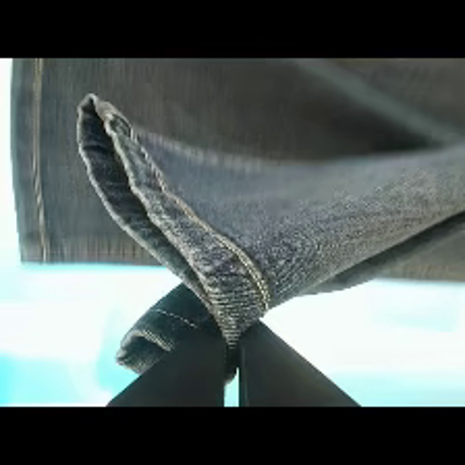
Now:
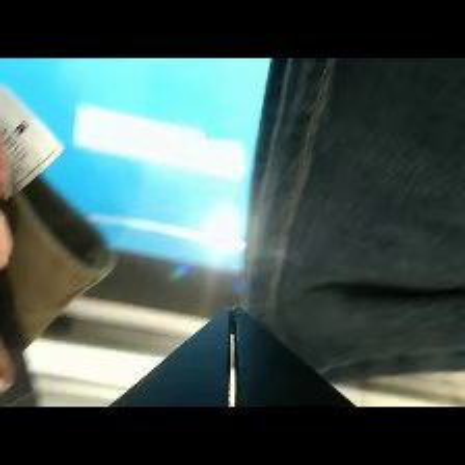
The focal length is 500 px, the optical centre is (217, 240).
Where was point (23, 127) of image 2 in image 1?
out of view
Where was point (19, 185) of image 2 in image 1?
out of view
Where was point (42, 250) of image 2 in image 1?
out of view
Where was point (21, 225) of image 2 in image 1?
out of view
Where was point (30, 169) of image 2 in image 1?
out of view
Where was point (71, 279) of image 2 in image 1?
out of view
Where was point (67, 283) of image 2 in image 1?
out of view
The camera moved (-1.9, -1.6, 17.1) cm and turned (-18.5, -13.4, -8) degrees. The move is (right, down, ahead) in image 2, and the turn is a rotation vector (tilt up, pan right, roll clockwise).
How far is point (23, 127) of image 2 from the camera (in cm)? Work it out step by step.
Match in image 1: out of view, so can't triangulate
Estimated depth ≈ 17.4 cm
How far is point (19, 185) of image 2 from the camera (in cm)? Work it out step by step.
Match in image 1: out of view, so can't triangulate
Estimated depth ≈ 17.8 cm
